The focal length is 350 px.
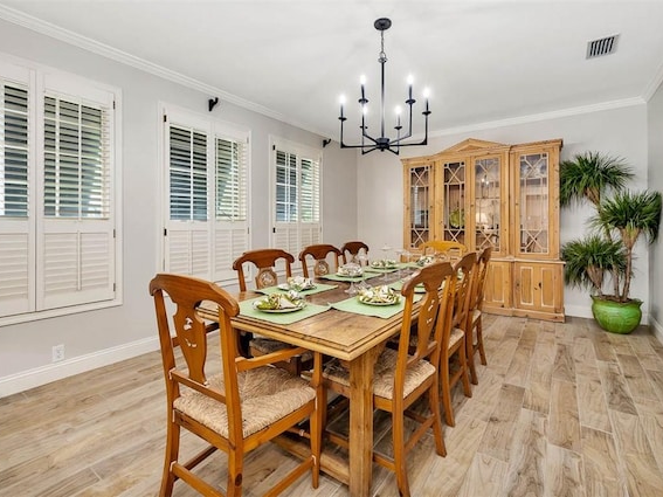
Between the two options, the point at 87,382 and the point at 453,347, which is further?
the point at 87,382

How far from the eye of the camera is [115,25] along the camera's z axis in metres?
2.65

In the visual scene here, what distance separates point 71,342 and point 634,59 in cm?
540

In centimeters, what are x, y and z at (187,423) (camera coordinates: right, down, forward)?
(-59, 72, 144)

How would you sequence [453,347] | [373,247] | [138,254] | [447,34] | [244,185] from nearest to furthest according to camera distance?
[453,347]
[447,34]
[138,254]
[244,185]
[373,247]

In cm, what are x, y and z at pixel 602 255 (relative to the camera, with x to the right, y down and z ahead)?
(302, 8, 384)

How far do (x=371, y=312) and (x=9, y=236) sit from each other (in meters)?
2.61

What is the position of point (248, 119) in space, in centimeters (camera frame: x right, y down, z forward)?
(-100, -155, 424)

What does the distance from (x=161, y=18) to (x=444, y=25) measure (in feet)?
6.78

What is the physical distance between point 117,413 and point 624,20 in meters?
4.47

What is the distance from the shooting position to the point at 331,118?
476 cm

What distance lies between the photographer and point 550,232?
13.7 feet

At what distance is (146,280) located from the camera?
331 cm

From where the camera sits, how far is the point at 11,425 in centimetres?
215

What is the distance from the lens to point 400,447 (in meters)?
1.52

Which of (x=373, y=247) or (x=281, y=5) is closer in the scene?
(x=281, y=5)

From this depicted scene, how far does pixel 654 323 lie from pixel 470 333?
9.23ft

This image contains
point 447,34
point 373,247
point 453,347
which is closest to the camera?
point 453,347

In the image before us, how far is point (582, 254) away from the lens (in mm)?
3950

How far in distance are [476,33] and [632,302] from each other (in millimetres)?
3245

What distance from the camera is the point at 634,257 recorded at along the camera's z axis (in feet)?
13.4

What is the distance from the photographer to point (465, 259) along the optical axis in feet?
6.71

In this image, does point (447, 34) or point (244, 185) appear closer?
point (447, 34)
